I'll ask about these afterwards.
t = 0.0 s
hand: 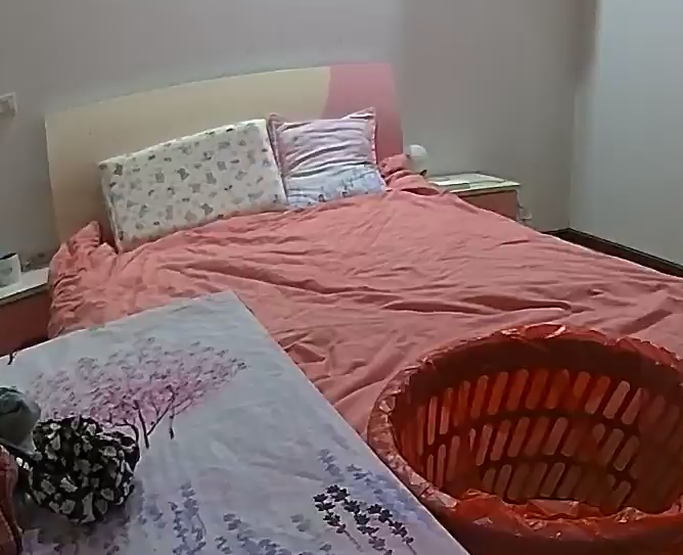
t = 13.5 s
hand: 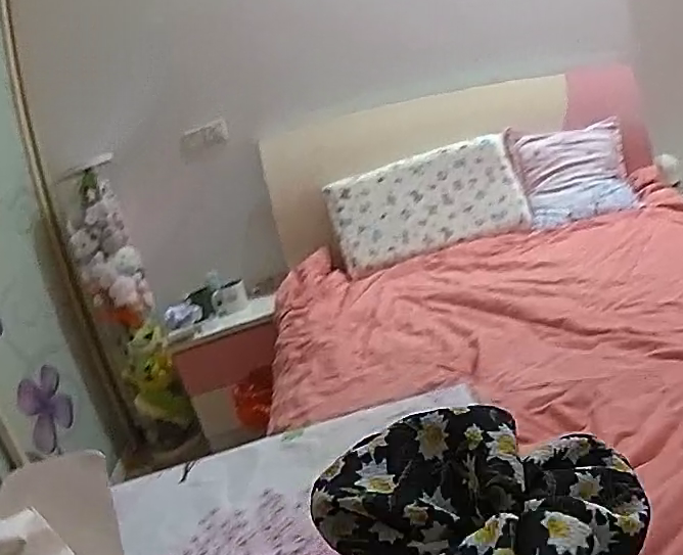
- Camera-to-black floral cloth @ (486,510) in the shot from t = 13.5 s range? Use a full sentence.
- The estimated depth of the black floral cloth @ (486,510) in the shot from t = 13.5 s from the camera is 0.4 feet.
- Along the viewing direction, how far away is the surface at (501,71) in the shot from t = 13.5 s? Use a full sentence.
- The camera is separated from the surface at (501,71) in the shot from t = 13.5 s by 7.7 feet.
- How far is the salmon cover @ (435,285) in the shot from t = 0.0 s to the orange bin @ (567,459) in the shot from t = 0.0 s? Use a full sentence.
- The salmon cover @ (435,285) in the shot from t = 0.0 s and the orange bin @ (567,459) in the shot from t = 0.0 s sit about 3.0 feet from each other.
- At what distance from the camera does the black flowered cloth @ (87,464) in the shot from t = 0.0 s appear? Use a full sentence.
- The estimated depth of the black flowered cloth @ (87,464) in the shot from t = 0.0 s from the camera is 1.1 feet.
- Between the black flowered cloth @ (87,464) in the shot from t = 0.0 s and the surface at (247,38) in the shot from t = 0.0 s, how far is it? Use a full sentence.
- The estimated distance from the black flowered cloth @ (87,464) in the shot from t = 0.0 s to the surface at (247,38) in the shot from t = 0.0 s is 8.0 feet.
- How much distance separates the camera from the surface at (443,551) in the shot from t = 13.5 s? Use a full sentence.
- The estimated depth of the surface at (443,551) in the shot from t = 13.5 s from the camera is 0.4 feet.
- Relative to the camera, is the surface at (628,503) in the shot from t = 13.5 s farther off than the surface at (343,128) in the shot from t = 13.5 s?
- nope
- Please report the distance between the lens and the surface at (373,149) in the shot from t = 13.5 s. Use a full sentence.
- The distance between the lens and the surface at (373,149) in the shot from t = 13.5 s is 7.6 feet.
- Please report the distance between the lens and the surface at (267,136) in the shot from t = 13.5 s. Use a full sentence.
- The depth of the surface at (267,136) in the shot from t = 13.5 s is 7.8 feet.
